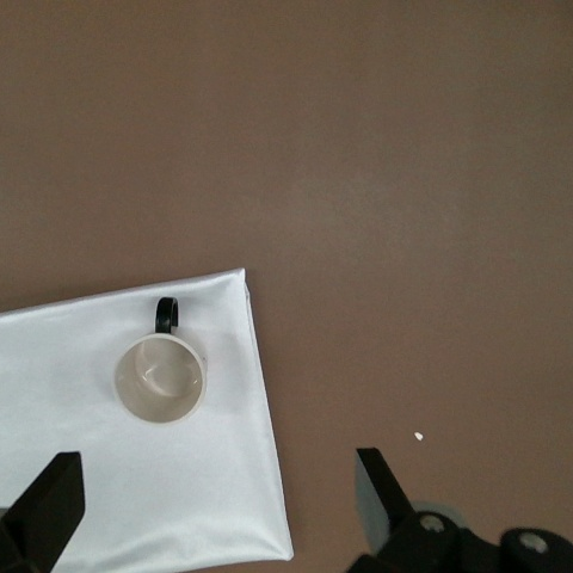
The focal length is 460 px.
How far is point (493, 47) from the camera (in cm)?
52.3
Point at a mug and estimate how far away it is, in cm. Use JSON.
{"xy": [161, 370], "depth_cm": 54.4}
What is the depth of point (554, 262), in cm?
53.9
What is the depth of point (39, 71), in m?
0.523
